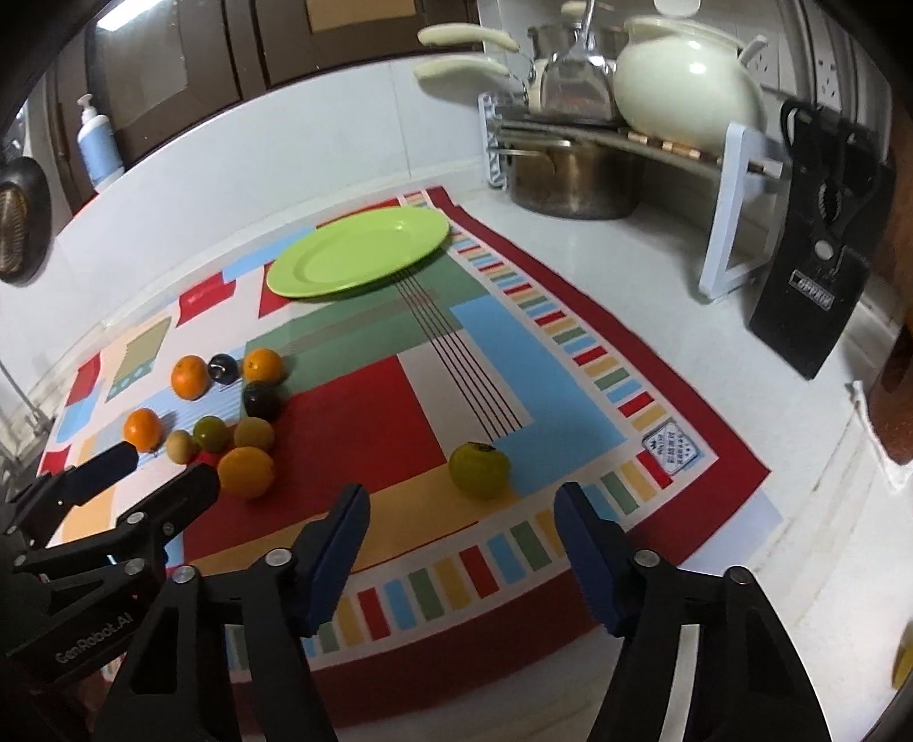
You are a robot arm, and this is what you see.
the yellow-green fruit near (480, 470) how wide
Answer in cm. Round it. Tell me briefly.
Looks like 3 cm.
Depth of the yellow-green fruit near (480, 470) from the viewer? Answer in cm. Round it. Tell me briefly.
Estimated at 16 cm.
